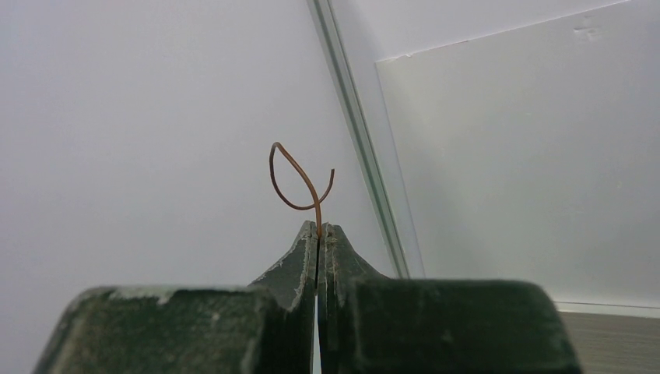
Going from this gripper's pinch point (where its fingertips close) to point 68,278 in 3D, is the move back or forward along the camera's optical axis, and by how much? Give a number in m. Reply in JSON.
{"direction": "forward", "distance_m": 0.073}

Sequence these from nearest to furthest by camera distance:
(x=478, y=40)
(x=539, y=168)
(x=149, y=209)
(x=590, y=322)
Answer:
(x=149, y=209) < (x=478, y=40) < (x=539, y=168) < (x=590, y=322)

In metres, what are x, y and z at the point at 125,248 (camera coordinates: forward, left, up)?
(0.253, 0.155, -0.046)

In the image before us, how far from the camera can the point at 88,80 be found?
24.1cm

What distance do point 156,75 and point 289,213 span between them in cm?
23.0

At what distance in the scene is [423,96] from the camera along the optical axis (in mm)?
615

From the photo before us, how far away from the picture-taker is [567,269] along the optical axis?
27.38 inches

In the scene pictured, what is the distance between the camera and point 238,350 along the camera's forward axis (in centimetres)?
3.0

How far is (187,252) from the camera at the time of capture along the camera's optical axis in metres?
0.302

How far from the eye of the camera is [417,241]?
2.625ft

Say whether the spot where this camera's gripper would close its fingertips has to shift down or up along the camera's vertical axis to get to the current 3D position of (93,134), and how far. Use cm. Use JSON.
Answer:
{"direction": "up", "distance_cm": 5.7}

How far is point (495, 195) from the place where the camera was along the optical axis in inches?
26.22

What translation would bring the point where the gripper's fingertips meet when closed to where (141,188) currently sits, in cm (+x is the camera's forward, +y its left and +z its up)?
(11.7, 14.7, 1.7)

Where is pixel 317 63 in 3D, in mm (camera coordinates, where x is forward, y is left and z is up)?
(559, 21, 206)

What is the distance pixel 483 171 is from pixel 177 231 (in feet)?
1.843

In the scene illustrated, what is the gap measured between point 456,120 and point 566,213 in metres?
0.277

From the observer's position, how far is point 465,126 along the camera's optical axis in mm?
616

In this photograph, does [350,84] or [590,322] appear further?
[590,322]

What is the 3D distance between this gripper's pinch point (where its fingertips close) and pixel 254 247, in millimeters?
254

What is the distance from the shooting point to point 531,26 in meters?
0.503

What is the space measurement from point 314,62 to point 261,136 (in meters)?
0.207

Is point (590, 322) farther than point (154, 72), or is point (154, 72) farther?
point (590, 322)

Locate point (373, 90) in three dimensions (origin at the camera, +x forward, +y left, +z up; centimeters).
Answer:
(63.6, -8.3, 18.3)

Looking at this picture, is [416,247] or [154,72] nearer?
[154,72]

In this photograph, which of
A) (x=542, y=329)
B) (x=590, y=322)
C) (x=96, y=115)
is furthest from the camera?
(x=590, y=322)

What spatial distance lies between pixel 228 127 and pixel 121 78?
0.113 m

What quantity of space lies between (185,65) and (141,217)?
148mm
